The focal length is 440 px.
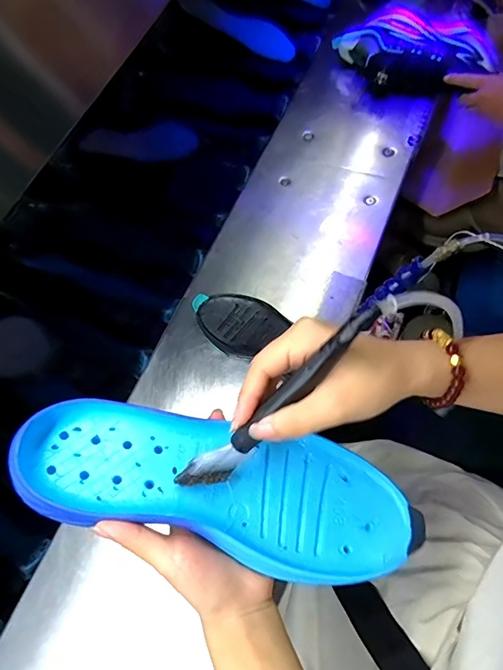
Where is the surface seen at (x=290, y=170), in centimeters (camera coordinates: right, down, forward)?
(6.5, -27.5, 73.1)

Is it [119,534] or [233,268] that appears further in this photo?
[233,268]

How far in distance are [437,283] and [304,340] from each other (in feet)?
4.071

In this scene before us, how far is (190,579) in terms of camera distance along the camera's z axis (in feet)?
0.907

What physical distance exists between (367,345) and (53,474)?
22.7 cm

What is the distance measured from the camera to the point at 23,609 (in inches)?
19.18

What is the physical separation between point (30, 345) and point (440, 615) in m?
0.526

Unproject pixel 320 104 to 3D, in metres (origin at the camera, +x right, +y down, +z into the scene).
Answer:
(0.126, -0.419, 0.798)

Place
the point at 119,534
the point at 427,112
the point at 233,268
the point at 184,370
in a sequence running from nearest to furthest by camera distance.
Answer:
the point at 119,534
the point at 184,370
the point at 233,268
the point at 427,112

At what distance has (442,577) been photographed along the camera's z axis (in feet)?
1.135

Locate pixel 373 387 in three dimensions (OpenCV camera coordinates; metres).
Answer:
(0.072, 0.031, 0.258)

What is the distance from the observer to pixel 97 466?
1.012 feet

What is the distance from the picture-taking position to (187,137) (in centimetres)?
70.6

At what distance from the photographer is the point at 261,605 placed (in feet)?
0.968

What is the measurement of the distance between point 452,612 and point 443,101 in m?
0.748

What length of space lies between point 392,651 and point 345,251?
48.3 cm

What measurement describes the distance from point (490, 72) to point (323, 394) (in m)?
0.700

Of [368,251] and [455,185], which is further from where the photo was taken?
[455,185]

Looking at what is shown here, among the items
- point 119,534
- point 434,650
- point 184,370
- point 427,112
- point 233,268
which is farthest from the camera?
point 427,112

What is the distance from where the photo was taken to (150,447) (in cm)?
32.1

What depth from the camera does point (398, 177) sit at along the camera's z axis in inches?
28.13

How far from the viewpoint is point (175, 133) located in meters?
0.717

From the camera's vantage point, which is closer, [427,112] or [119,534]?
[119,534]
